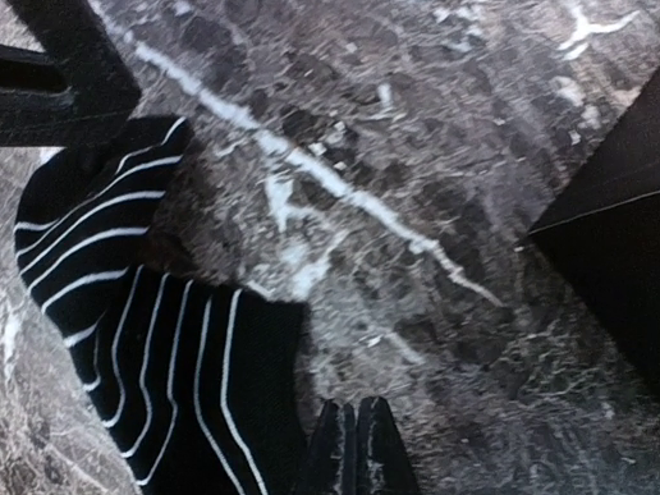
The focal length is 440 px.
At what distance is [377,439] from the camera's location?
0.06 m

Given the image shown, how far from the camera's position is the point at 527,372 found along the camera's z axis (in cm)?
14.7

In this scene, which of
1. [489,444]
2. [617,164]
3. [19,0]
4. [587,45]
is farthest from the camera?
[587,45]

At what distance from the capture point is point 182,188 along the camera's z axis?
0.15 meters

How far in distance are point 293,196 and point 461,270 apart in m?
0.07

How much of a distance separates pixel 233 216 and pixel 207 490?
95 millimetres

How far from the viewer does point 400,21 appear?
0.16 meters

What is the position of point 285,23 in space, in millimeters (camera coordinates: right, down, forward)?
(-18, -90, 161)

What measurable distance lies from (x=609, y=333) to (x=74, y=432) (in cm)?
21.4

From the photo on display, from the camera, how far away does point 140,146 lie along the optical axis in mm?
139

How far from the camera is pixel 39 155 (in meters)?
0.15

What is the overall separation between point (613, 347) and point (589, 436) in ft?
0.12

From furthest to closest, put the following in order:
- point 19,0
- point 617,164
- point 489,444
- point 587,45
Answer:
point 587,45, point 489,444, point 617,164, point 19,0

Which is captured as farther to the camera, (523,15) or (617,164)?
(523,15)

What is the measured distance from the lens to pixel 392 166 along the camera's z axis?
0.15 metres

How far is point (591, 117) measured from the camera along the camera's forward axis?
16.1 cm

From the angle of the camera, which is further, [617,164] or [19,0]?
[617,164]

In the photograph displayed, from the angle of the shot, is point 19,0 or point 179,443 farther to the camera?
point 179,443

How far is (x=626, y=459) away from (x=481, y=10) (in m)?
0.21

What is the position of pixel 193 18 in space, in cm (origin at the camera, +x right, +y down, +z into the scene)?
(-5.7, -9.5, 16.0)

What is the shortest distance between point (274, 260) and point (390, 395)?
2.44 inches

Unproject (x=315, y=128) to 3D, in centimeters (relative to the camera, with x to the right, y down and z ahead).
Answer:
(-0.5, -4.3, 15.6)

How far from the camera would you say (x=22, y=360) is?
0.14 metres
